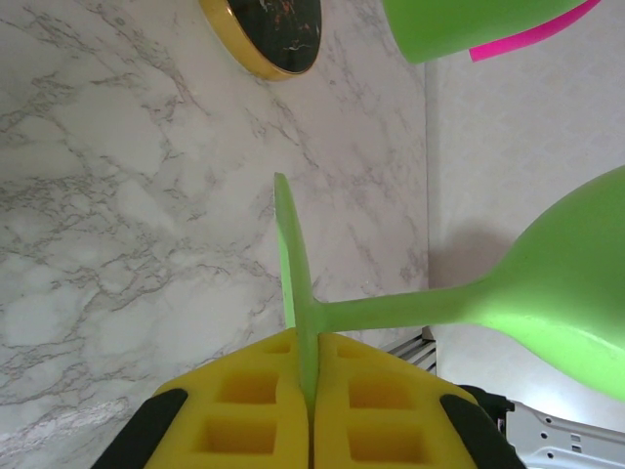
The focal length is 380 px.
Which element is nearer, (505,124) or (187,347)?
(187,347)

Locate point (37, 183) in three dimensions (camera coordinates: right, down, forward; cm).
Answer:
(-12.0, -2.2, 16.6)

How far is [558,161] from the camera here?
71.1 cm

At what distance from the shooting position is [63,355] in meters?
0.173

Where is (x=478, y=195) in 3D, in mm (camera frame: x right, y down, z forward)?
(342, -76, 781)

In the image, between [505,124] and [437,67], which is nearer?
[505,124]

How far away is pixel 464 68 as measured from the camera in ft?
2.676

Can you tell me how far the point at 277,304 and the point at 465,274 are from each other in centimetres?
57.6

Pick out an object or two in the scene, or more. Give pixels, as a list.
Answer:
- green wine glass (548,293)

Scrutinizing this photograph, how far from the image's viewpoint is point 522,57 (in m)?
0.758

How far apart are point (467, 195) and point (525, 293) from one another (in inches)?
29.58

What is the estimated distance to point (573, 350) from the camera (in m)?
0.092

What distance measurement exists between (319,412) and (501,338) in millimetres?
789

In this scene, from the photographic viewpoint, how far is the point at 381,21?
1.874ft

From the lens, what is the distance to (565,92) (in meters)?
0.715

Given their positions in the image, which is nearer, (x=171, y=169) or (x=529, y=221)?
(x=171, y=169)

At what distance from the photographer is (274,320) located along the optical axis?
0.313 meters

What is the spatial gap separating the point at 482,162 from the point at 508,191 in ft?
0.255
